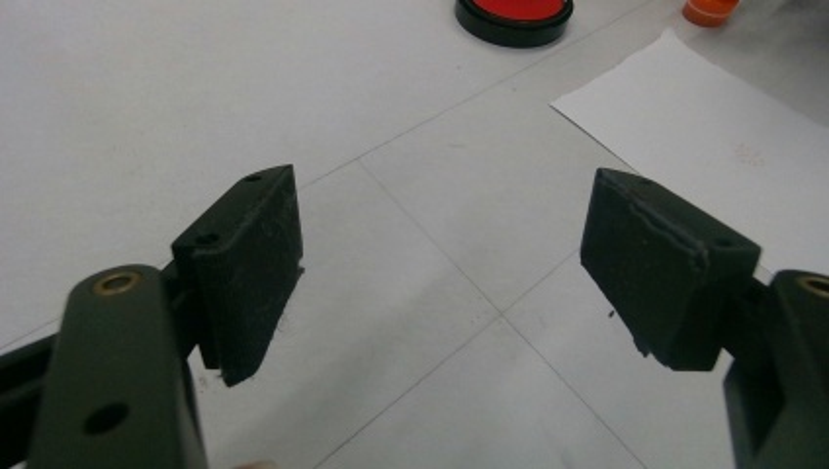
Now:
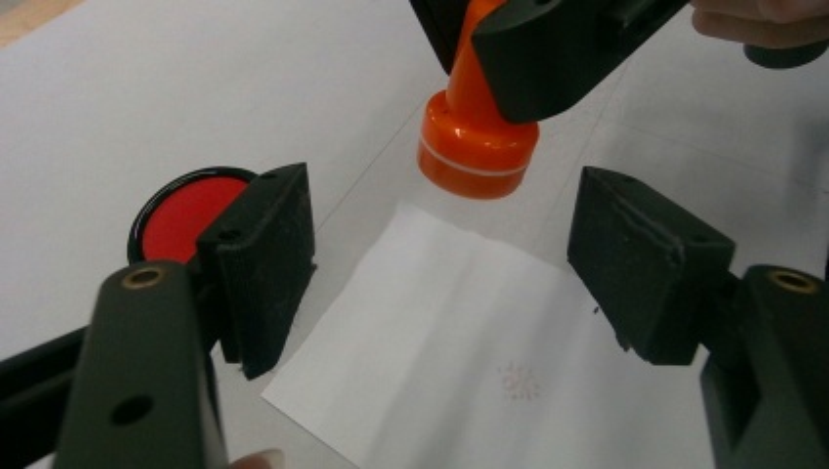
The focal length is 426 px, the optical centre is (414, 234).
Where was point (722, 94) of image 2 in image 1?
out of view
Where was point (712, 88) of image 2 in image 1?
out of view
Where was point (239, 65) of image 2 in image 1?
out of view
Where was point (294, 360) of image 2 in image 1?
[572, 94]
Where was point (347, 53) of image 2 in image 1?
out of view
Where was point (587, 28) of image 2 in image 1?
moved
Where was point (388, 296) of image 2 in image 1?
[646, 83]
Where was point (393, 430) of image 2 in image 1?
[647, 151]
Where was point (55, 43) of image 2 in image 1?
out of view
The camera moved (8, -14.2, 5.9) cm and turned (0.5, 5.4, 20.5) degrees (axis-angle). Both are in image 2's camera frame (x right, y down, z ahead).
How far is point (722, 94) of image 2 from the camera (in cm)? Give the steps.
Match in image 1: out of view, so can't triangulate
Depth by eye ≈ 23.6 cm
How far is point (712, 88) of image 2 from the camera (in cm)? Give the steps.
Match in image 1: out of view, so can't triangulate
Depth by eye ≈ 23.9 cm
